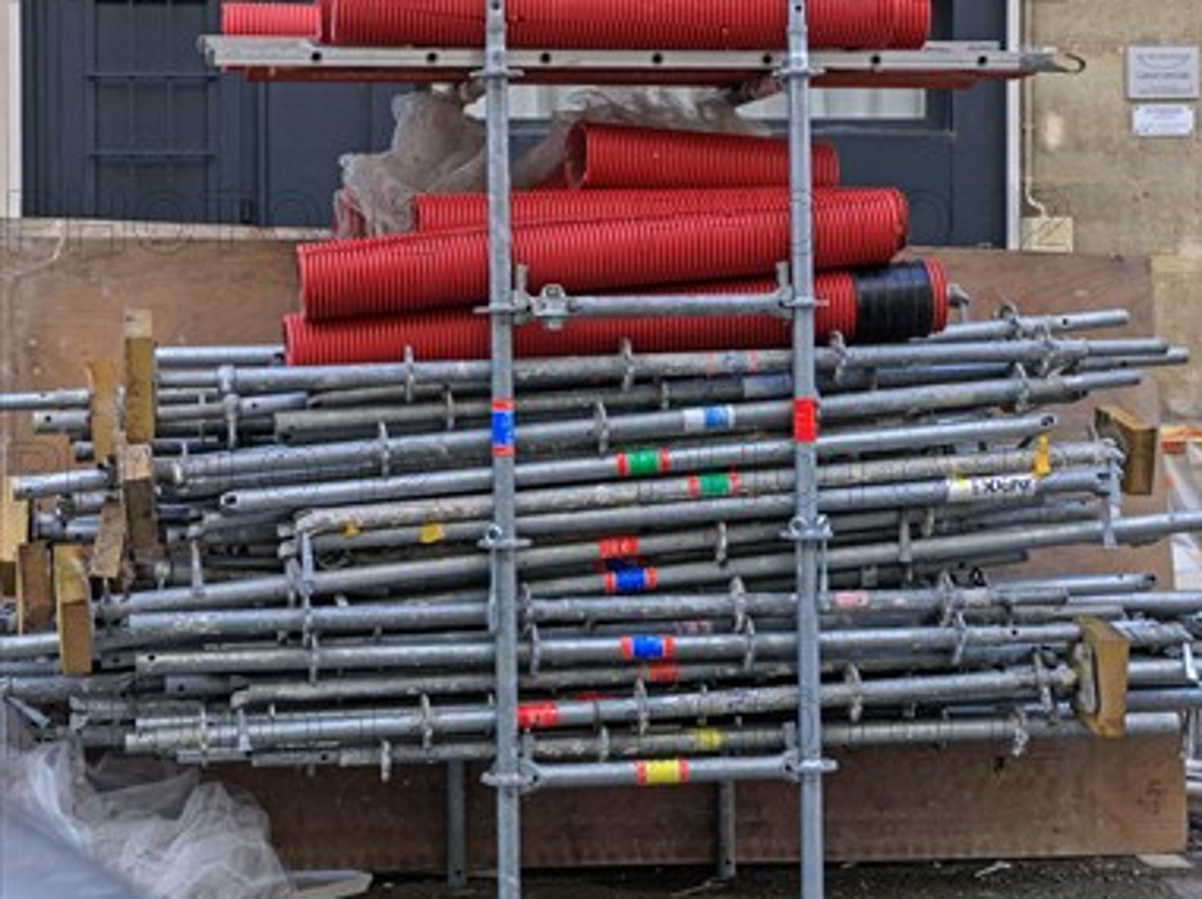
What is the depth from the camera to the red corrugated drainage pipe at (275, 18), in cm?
743.8
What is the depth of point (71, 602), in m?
5.895
